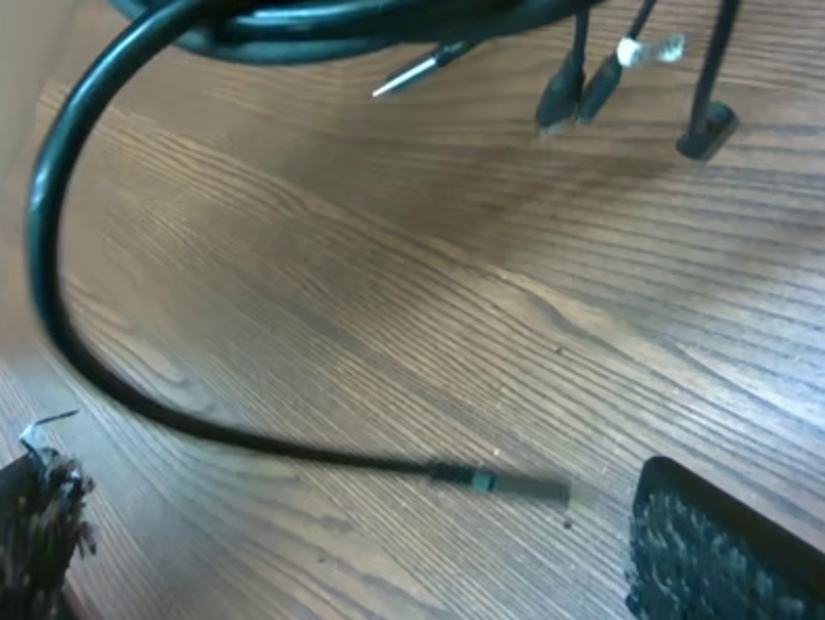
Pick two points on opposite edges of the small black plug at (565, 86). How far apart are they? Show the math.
Actual size ≈ 4.1 cm
Edge pixels: (548, 130), (577, 58)
Apparent size = sqrt((577 - 548)^2 + (130 - 58)^2) = 78 px
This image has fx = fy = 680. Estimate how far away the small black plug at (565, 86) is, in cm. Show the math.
Distance from the camera = focal length * actual size / apparent size = 680 * 4.1 / 78 = 35.7 cm
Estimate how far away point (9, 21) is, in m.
0.766
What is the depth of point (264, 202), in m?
0.498
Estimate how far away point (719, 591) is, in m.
0.074
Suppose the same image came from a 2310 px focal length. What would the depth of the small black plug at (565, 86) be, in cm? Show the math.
Distance from the camera = focal length * actual size / apparent size = 2310 * 4.1 / 78 = 121.4 cm
